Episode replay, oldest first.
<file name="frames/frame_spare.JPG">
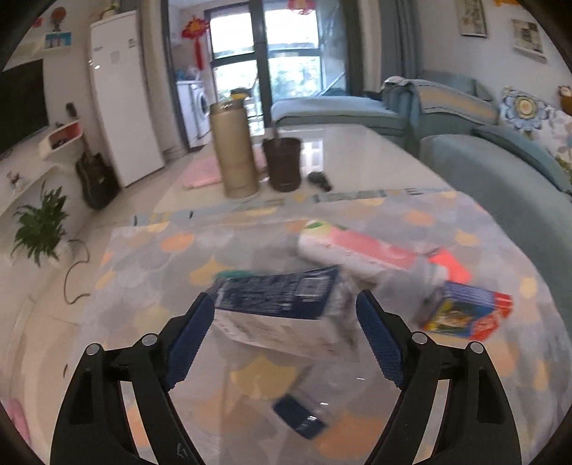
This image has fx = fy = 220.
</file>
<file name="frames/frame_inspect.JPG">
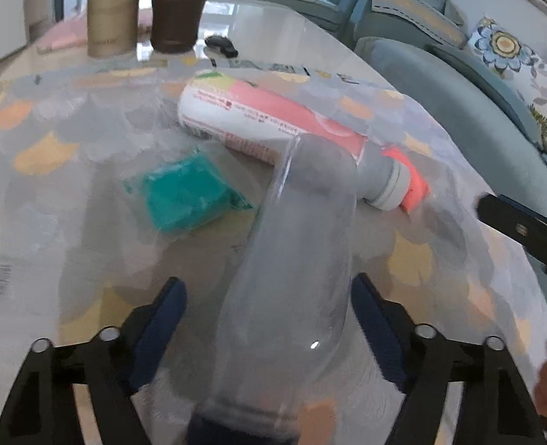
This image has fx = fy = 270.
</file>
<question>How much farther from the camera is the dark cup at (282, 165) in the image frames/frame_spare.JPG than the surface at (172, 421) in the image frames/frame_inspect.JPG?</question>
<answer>29.9 centimetres</answer>
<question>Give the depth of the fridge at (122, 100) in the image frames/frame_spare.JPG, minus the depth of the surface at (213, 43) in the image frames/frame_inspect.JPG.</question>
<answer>88.3 centimetres</answer>
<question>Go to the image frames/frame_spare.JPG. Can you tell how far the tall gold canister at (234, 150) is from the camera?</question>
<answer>around 34.5 centimetres</answer>
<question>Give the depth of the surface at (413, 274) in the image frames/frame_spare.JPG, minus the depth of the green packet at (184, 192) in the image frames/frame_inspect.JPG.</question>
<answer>6.1 centimetres</answer>
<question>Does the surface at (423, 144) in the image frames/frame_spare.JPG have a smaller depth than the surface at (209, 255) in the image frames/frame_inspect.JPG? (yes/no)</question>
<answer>no</answer>
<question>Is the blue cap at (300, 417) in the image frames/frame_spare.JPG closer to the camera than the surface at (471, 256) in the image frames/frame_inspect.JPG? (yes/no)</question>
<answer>yes</answer>
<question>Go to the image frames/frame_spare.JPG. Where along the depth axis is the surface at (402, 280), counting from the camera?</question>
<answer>around 19.4 centimetres</answer>
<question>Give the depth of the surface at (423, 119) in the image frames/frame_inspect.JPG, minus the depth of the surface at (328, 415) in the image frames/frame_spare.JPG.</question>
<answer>21.7 centimetres</answer>
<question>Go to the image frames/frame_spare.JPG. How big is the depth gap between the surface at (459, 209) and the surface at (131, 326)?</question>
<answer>around 12.7 centimetres</answer>
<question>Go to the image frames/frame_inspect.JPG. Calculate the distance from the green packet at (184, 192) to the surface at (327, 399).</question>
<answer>around 12.9 centimetres</answer>
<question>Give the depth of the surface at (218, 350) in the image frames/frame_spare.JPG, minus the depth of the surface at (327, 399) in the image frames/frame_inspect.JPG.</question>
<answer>7.5 centimetres</answer>
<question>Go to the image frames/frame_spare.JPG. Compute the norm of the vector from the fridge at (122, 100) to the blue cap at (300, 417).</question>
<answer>around 217.3 centimetres</answer>
